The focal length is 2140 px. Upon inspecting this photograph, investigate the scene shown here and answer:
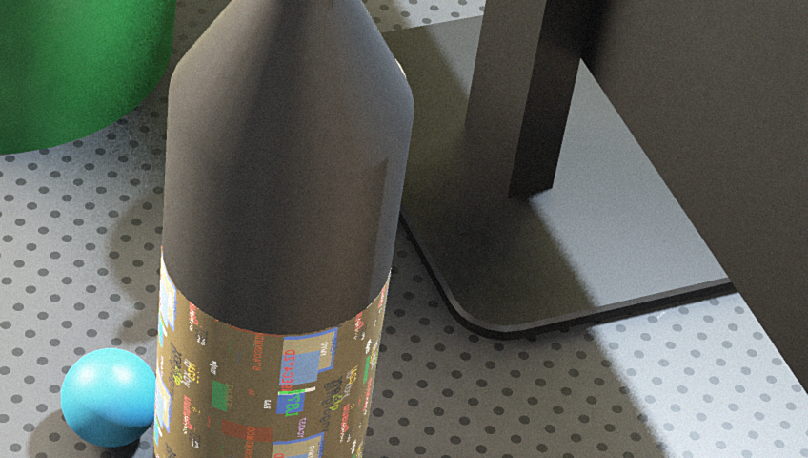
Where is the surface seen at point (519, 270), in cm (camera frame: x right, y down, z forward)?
(5.6, 2.0, 103.3)

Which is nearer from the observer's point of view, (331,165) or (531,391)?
(331,165)

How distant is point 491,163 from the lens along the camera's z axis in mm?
1079

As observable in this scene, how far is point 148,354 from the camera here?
3.222 ft

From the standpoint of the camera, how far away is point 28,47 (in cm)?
101.9

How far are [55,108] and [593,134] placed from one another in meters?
0.275

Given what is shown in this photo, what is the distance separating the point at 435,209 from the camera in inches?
41.59

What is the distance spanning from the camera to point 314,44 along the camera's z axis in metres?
0.723

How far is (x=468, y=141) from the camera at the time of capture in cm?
109.4

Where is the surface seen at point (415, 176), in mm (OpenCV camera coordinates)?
(6, -26, 1072)

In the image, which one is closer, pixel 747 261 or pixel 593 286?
pixel 747 261

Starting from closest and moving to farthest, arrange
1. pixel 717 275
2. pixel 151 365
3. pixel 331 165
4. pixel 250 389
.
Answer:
pixel 331 165
pixel 250 389
pixel 151 365
pixel 717 275

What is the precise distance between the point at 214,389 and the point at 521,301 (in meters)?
0.239

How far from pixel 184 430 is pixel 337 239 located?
0.131 meters

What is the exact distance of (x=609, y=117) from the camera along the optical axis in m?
1.119

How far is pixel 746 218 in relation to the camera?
900 millimetres

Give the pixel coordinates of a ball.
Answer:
[109, 397]

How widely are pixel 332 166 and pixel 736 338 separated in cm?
35.4
